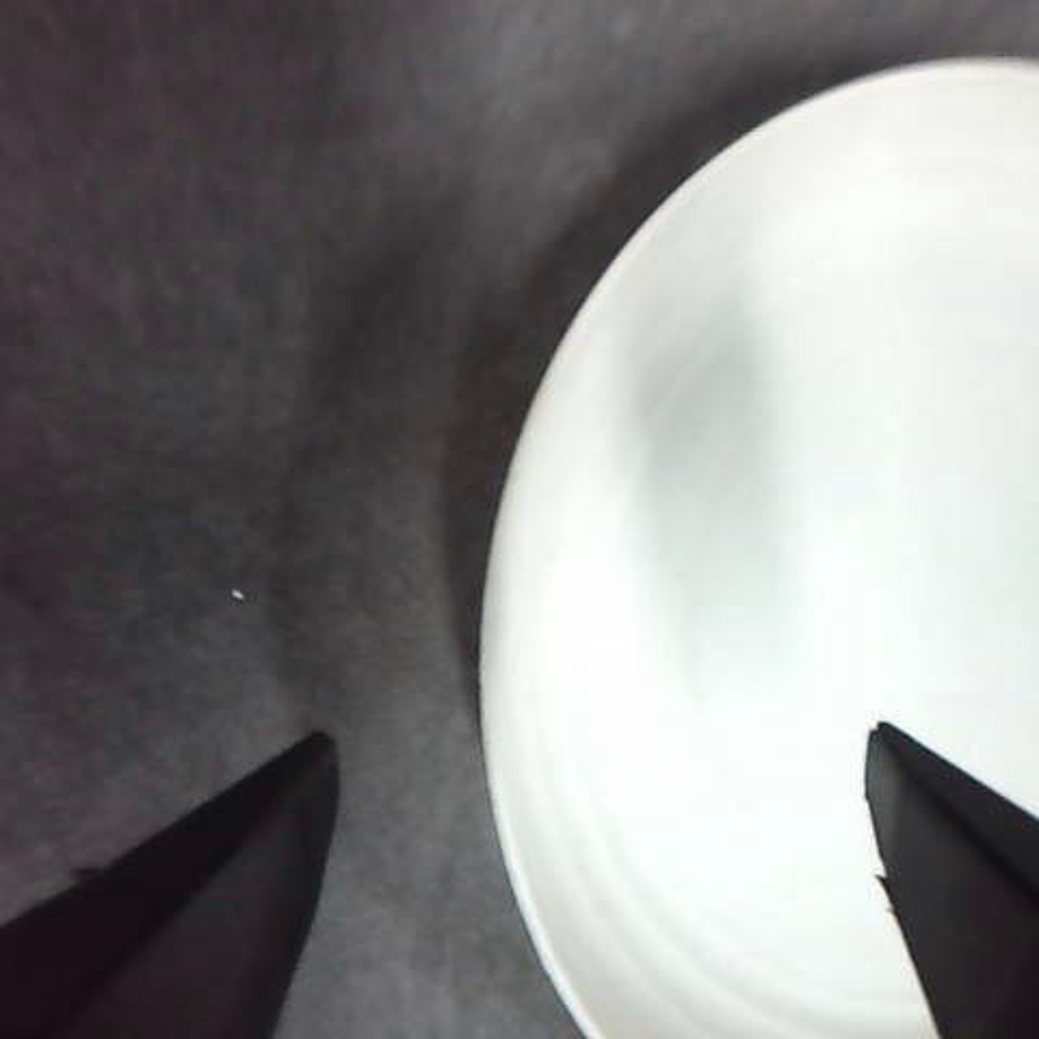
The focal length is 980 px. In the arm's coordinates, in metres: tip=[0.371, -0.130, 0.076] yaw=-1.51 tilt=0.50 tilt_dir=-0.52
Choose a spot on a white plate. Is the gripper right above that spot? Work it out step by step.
White plate: pixel (912, 540)
Spot straight below the gripper: (549, 719)
Gap right in the image ≈ 0.074 m
Gap up in the image ≈ 0.029 m
Image right, in the arm's axes = (cos(yaw), sin(yaw)) = (cos(-1.51), sin(-1.51)) = (0.061, -0.998)
Image up, in the arm's axes = (-sin(yaw), cos(yaw)) = (0.998, 0.061)
Move = gap right · image right + gap up · image up = 0.074 · (0.061, -0.998) + 0.029 · (0.998, 0.061) = (0.033, -0.072) m
New position = tip + move = (0.371, -0.130) + (0.033, -0.072) = (0.404, -0.202) m
Distance to move = √(0.033² + (-0.072)²) = 0.079 m
Lined up (within 0.02 m)? 0.079 ≥ 0.02, so no
